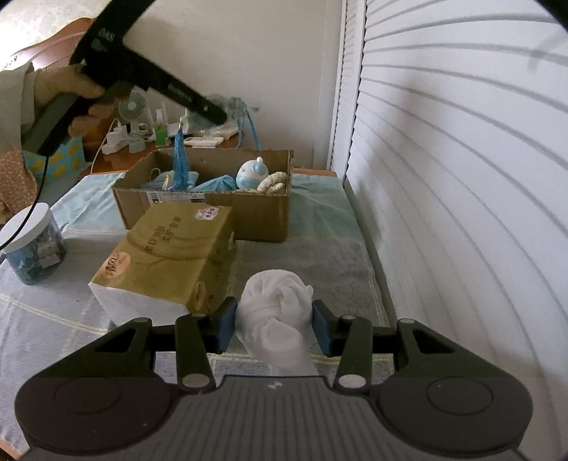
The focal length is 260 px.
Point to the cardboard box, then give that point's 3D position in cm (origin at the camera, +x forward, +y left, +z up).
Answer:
[227, 209], at (26.2, 4.8, 3.4)

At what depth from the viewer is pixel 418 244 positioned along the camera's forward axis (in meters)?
0.210

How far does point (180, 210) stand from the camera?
10.11 inches

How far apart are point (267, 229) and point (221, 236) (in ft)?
0.233

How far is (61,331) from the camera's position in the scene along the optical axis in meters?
0.195

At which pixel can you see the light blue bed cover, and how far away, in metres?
[319, 212], 0.361 metres

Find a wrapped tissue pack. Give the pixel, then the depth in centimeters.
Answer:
(166, 258), 20.0 centimeters

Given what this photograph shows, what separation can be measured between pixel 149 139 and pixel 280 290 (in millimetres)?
928

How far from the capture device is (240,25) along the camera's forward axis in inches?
27.15

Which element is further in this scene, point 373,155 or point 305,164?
point 305,164

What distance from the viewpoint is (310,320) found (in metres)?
0.126

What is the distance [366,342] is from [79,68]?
0.240m

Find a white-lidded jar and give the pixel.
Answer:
[34, 244]

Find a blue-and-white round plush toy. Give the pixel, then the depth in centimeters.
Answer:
(252, 174), 34.8 centimeters

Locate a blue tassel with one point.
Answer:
(179,159)

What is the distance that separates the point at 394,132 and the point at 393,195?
76 millimetres

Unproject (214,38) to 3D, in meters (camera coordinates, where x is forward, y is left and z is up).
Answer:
(0.723, 0.216, 0.738)

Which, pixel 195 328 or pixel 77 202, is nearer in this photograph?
pixel 195 328

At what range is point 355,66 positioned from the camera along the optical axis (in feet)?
1.272

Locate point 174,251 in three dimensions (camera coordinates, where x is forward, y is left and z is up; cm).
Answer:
(20.7, 8.3, -0.7)

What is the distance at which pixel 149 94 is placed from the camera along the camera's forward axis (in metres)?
0.840

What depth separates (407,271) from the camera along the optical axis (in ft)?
0.751

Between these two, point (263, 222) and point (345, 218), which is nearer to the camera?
point (263, 222)
